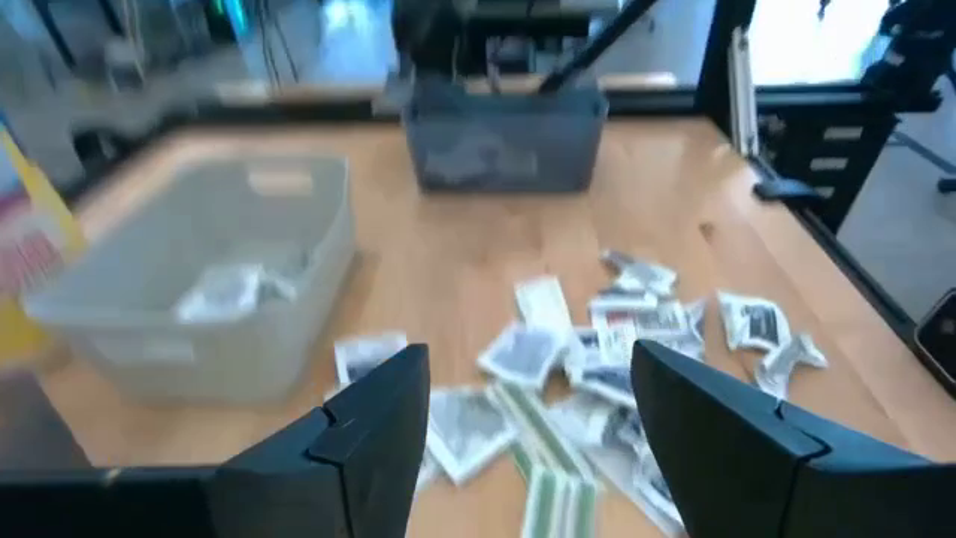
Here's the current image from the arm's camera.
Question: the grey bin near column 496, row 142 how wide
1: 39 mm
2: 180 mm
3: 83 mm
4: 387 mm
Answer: 2: 180 mm

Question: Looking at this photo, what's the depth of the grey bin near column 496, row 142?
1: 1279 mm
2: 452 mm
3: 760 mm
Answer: 2: 452 mm

